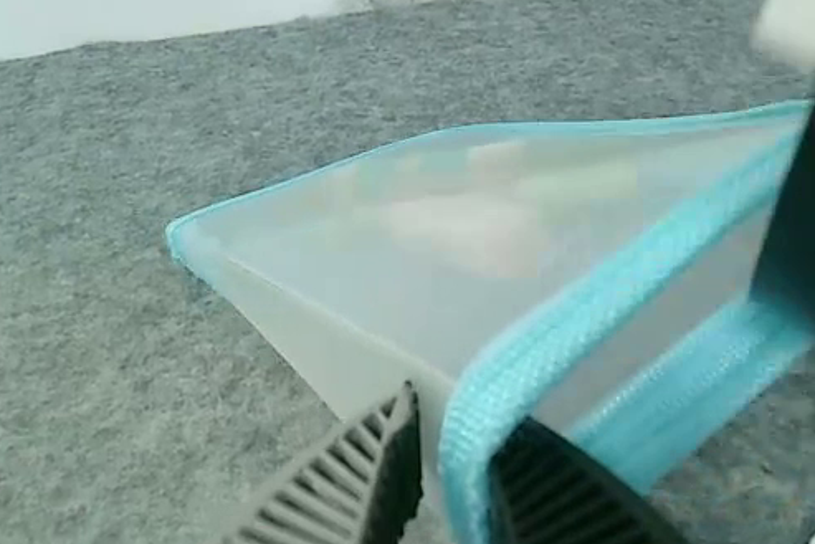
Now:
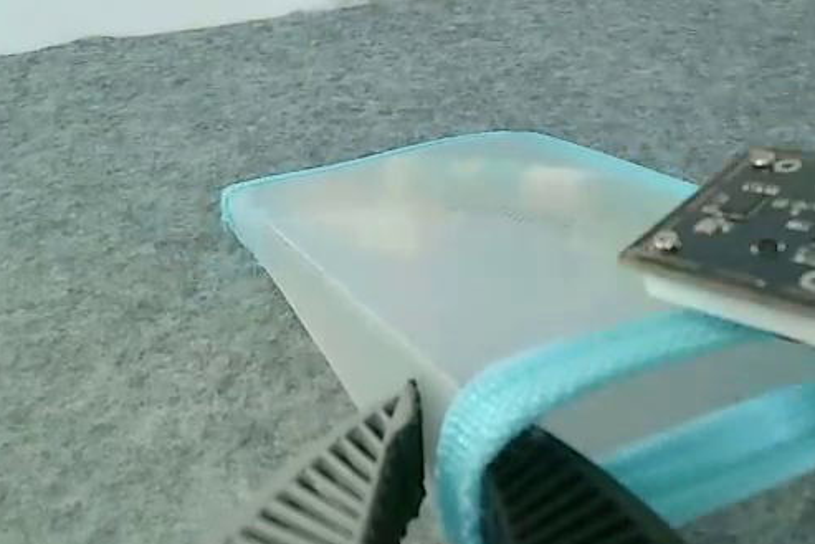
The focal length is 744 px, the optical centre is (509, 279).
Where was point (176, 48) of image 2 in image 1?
[181, 54]
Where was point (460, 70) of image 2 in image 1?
[464, 76]
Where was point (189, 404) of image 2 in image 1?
[193, 408]
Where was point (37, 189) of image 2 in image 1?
[42, 193]
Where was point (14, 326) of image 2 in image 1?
[19, 330]
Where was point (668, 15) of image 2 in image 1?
[671, 22]
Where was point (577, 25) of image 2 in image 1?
[581, 32]
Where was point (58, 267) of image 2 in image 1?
[64, 271]
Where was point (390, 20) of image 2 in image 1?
[395, 26]
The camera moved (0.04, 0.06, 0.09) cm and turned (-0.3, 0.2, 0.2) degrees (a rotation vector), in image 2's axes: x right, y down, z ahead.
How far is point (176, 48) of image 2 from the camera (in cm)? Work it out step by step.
Match in image 1: (181, 54)
Lens distortion: small
Corrected for the turn = (181, 54) rotated by (0.3, -0.2, -0.2) degrees = (177, 51)
Disparity in y = 51 - 48 = 3 px, too small to triangulate
Depth by eye ≈ 38.9 cm
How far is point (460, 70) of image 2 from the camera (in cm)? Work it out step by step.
Match in image 1: (464, 76)
Lens distortion: small
Corrected for the turn = (464, 76) rotated by (0.3, -0.2, -0.2) degrees = (461, 72)
Disparity in y = 72 - 70 = 2 px, too small to triangulate
Depth by eye ≈ 36.9 cm
